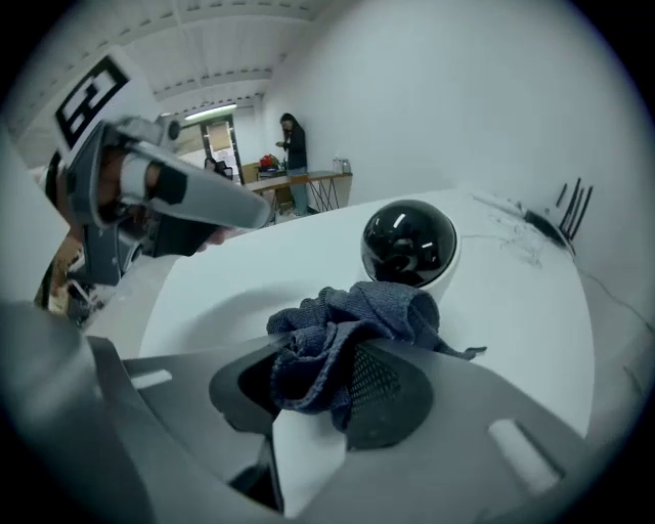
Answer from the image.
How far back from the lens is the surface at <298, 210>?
241.2 cm
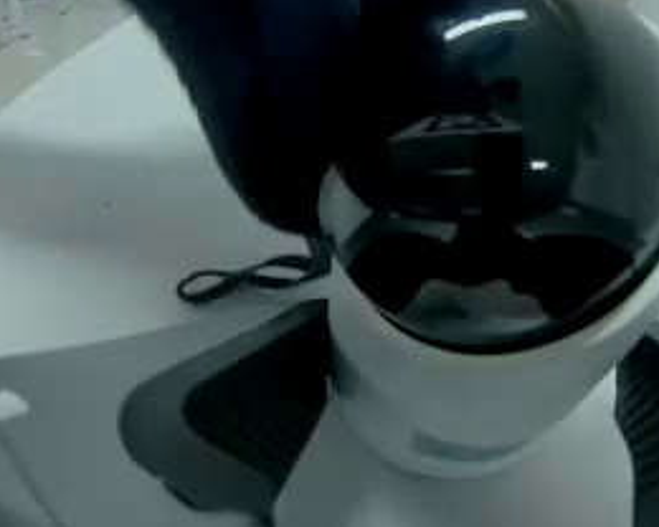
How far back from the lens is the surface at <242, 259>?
16.2 cm
